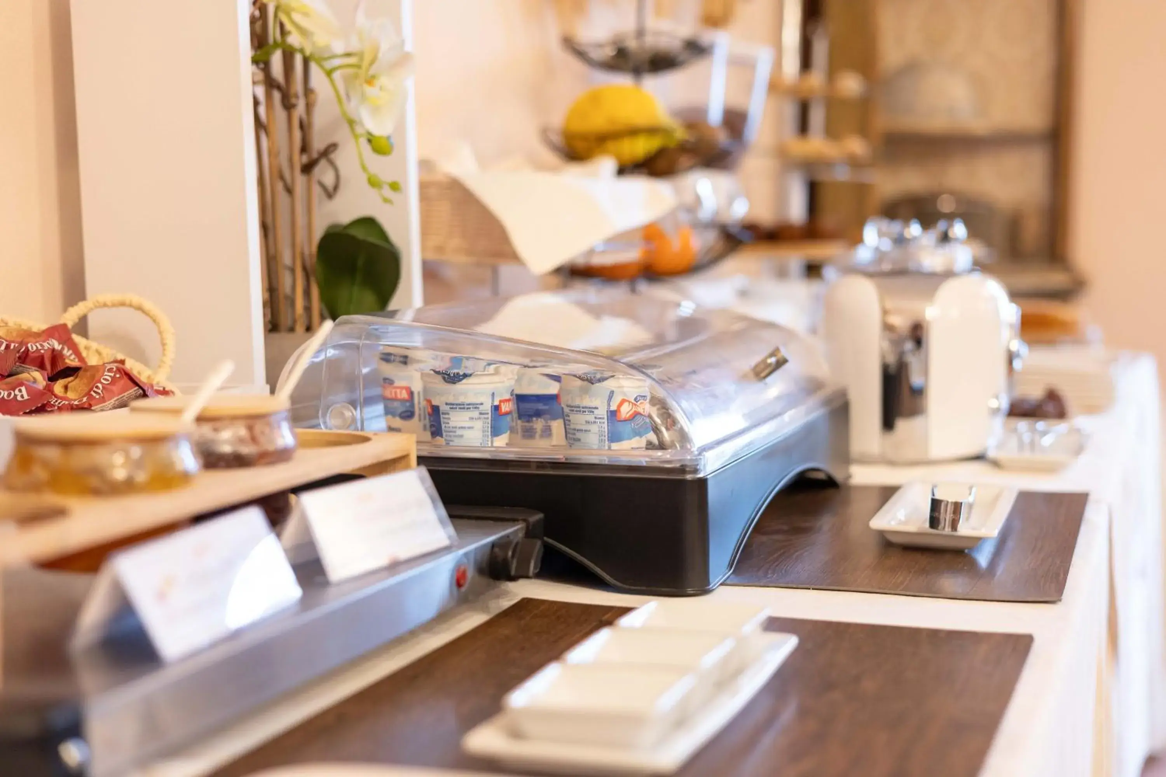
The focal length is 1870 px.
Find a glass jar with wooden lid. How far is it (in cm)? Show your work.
Pixel: (233, 427)
Endpoints: (130, 406), (295, 440)
Span in the image = √((295 − 130)² + (440 − 406)²) = 168 px
Real span ≈ 11.1 cm
Distance = focal length × real span ÷ span in the image = 1870 × 11.1 ÷ 168 = 123.6 cm
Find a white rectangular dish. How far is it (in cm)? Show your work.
Pixel: (601, 704)
Endpoints: (503, 708), (692, 699)
Span in the image = √((692 − 503)² + (708 − 699)²) = 189 px
Real span ≈ 11.0 cm
Distance = focal length × real span ÷ span in the image = 1870 × 11.0 ÷ 189 = 108.8 cm
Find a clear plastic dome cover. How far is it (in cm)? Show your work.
Pixel: (568, 378)
Endpoints: (307, 373), (829, 387)
Span in the image = √((829 − 307)² + (387 − 373)²) = 522 px
Real span ≈ 44.2 cm
Distance = focal length × real span ÷ span in the image = 1870 × 44.2 ÷ 522 = 158.3 cm
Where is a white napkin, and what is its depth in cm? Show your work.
Pixel: (567, 211)
Endpoints: (492, 211), (674, 206)
Span in the image = √((674 − 492)² + (211 − 206)²) = 182 px
Real span ≈ 19.9 cm
Distance = focal length × real span ÷ span in the image = 1870 × 19.9 ÷ 182 = 204.5 cm
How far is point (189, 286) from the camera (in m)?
1.637
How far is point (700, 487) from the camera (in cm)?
144.3
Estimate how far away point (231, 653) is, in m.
1.093
